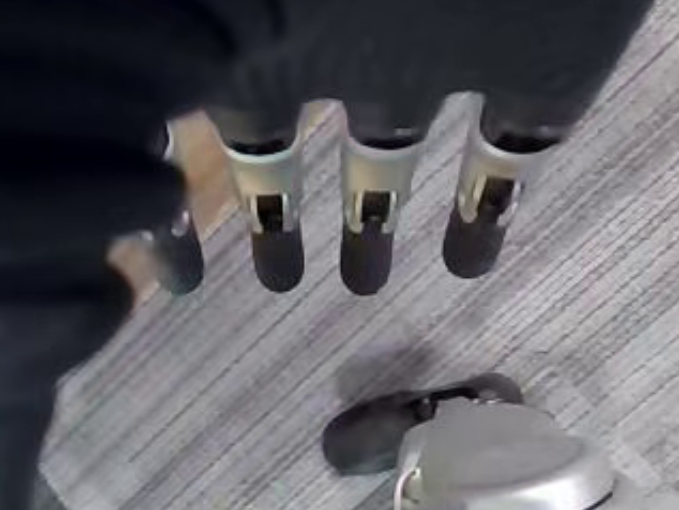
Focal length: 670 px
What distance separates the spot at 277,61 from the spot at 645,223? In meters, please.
0.608 m.
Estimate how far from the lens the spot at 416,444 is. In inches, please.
15.7 in.
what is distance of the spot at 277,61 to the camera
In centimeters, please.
8.3 cm.
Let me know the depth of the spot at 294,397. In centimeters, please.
64.1 cm.
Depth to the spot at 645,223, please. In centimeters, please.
62.7 cm.
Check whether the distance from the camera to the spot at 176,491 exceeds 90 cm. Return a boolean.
False
